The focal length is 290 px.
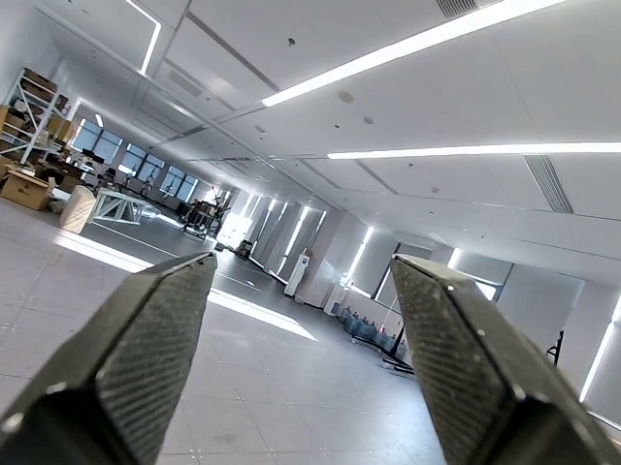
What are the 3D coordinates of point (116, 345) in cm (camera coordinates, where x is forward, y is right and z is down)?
(5.4, -3.6, 1.8)

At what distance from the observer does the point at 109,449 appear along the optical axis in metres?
0.05

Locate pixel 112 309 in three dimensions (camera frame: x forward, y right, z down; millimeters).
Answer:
(62, -42, 13)

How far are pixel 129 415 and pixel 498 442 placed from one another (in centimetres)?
6.7

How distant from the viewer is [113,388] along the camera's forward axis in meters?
0.05

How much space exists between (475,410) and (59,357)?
0.249 feet

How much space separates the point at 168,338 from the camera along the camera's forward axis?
0.237 ft

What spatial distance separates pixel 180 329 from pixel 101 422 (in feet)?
0.10

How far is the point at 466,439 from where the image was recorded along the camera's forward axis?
0.190 feet

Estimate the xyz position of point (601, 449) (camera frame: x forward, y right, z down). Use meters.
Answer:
(0.040, 0.041, 0.028)

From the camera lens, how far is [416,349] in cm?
8.0

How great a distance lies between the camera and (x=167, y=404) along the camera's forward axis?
7.1 cm

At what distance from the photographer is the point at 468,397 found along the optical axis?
0.06m

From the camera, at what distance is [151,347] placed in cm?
6.5

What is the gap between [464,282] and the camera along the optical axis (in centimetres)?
6.9
